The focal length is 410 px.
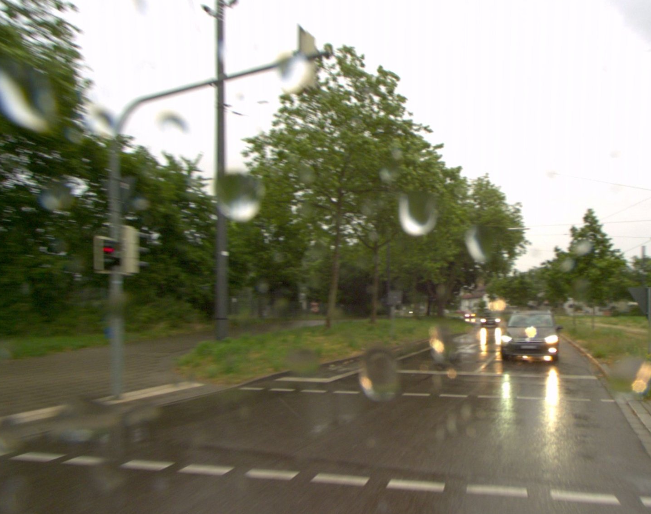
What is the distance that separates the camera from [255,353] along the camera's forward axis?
42.6ft

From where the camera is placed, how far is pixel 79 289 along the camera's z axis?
2129 centimetres

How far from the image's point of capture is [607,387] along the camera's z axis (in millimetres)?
7983

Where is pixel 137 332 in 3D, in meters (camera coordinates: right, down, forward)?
(-7.74, 3.30, 18.73)

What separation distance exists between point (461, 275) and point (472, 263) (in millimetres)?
2054

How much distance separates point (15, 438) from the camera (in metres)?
6.16

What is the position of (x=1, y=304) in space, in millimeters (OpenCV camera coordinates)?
(-11386, 1855, 16841)

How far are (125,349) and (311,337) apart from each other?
22.6ft

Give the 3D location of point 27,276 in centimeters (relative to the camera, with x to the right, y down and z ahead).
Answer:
(-1065, 90, 1719)

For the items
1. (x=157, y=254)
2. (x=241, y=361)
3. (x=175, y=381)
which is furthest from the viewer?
(x=157, y=254)

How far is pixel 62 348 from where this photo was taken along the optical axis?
14070 millimetres

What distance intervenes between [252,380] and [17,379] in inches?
203

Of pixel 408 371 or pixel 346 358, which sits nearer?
pixel 408 371

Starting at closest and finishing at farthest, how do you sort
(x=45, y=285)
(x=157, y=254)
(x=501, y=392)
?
(x=501, y=392) < (x=45, y=285) < (x=157, y=254)

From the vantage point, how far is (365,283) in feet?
156

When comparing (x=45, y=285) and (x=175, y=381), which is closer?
(x=175, y=381)

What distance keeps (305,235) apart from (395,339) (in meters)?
10.4

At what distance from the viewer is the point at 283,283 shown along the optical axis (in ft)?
110

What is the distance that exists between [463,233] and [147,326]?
30011mm

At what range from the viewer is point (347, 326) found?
24179 mm

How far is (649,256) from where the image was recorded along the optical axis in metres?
64.9

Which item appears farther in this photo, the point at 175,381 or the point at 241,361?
the point at 241,361

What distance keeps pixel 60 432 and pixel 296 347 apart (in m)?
8.65
